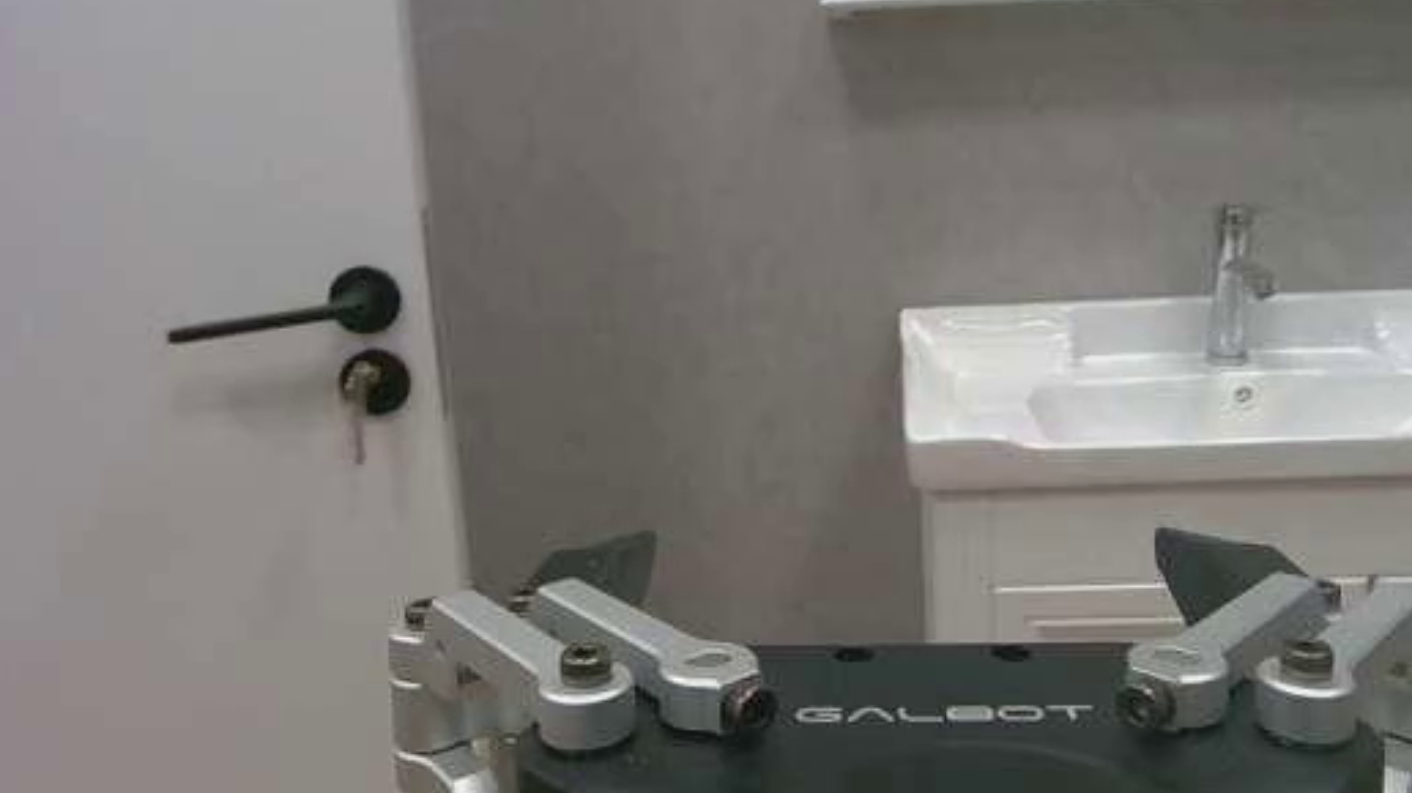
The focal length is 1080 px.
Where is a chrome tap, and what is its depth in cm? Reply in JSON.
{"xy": [1240, 277], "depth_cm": 127.4}
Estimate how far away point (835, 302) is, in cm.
138.1
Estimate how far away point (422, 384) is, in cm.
84.1
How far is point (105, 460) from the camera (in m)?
0.82
